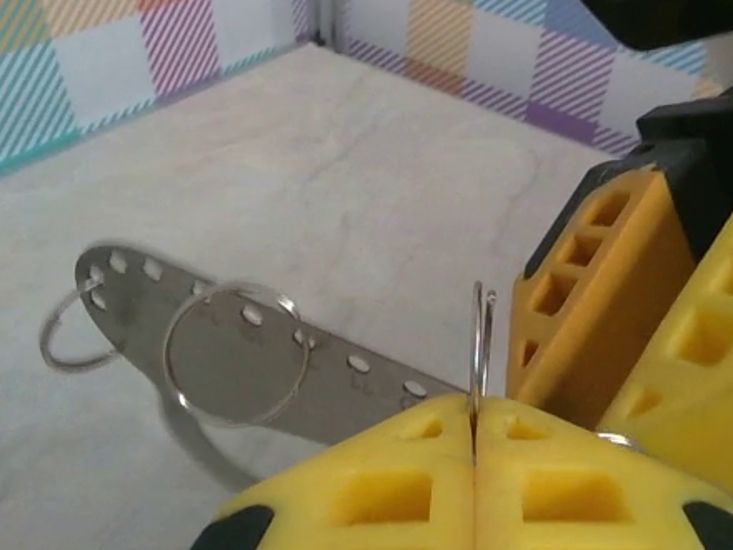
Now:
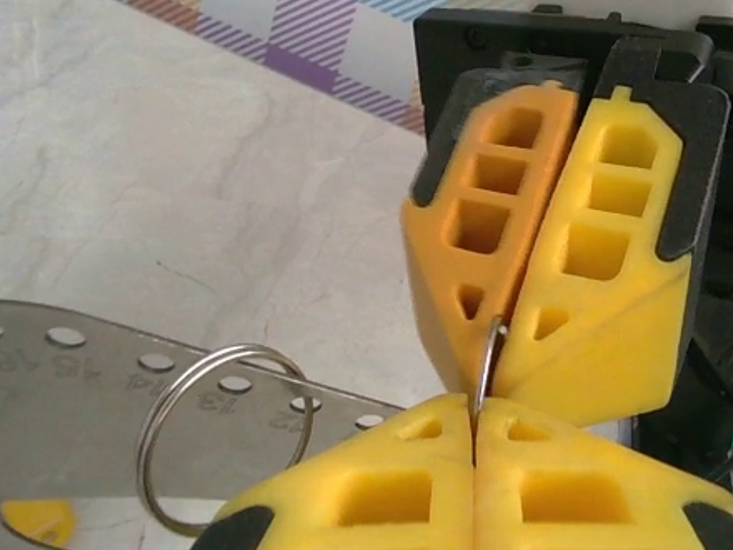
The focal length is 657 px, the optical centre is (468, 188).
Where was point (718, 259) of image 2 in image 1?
moved
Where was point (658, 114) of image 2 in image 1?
moved
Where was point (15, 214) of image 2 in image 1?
[328, 275]
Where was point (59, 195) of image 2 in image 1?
[360, 257]
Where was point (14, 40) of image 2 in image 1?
[320, 120]
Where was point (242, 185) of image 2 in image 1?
[516, 244]
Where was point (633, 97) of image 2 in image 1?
moved
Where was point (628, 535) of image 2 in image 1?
on the gripper
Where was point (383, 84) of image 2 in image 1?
hidden
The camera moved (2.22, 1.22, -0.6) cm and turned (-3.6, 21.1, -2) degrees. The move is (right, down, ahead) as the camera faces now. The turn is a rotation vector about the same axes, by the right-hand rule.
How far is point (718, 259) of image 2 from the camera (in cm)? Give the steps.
In image 1: it moved, so can't triangulate
Estimated depth: about 16.0 cm
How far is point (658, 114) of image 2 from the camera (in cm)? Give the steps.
In image 1: it moved, so can't triangulate
Estimated depth: about 12.2 cm
